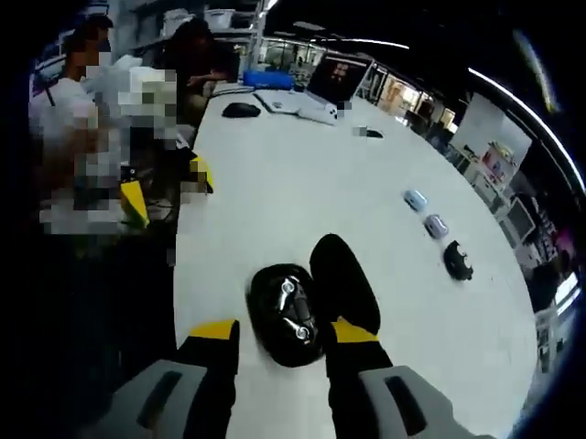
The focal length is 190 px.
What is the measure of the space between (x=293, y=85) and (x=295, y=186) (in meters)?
0.969

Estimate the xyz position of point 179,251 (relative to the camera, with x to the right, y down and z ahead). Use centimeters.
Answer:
(-11.1, 2.1, 18.0)

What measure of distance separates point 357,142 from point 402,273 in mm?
383

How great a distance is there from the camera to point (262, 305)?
147mm

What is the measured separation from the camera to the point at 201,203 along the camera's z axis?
22.6 cm

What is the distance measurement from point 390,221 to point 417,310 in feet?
0.470

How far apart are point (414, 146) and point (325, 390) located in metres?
0.865

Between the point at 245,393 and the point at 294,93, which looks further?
the point at 294,93

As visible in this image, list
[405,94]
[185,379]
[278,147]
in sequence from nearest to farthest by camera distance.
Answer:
1. [185,379]
2. [278,147]
3. [405,94]

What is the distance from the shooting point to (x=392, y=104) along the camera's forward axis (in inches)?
153.56

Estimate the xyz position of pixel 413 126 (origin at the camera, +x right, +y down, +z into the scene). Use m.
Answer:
(3.524, -2.906, 3.914)

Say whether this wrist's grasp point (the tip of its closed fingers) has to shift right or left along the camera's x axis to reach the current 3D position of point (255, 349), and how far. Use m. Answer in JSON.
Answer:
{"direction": "left", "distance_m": 0.037}

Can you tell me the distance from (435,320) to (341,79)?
2.433 feet

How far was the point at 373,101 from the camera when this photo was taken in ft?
13.581

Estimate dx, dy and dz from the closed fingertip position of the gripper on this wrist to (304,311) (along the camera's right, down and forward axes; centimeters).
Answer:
(0.3, 0.9, 1.9)

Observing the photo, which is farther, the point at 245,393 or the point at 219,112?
the point at 219,112

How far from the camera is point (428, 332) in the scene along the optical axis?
0.541 feet

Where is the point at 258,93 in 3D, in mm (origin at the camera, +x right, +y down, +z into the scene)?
(-108, -539, 611)

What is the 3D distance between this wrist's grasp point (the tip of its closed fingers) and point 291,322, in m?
0.021

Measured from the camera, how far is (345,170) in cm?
33.9

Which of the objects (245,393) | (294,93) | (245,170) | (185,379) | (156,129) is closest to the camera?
(185,379)

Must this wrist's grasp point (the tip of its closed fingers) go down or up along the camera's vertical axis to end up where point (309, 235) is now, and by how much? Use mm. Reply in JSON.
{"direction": "up", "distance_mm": 50}

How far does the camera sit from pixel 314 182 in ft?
0.964

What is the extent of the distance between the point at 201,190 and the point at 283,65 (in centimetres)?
611.1

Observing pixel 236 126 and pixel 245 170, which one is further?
pixel 236 126

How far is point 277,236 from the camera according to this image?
0.707 feet

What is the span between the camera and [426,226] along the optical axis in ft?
0.949
